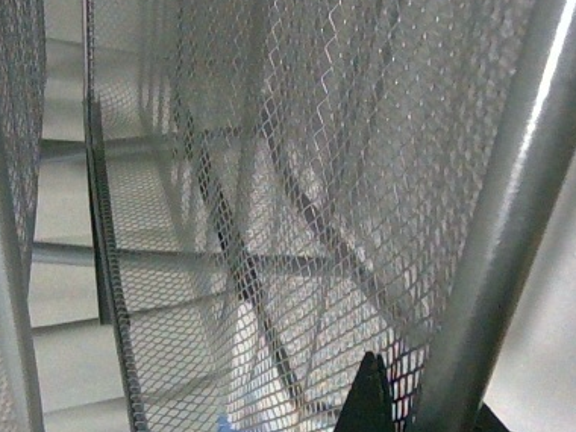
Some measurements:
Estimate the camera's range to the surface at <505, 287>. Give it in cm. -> Close to 6.5 centimeters.
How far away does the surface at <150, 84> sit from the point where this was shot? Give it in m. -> Looks like 0.372 meters.
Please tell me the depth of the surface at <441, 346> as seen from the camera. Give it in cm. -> It's about 7.1 centimeters away.
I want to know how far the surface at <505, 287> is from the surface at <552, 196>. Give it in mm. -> I get 11 millimeters.
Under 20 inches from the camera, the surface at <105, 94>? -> yes
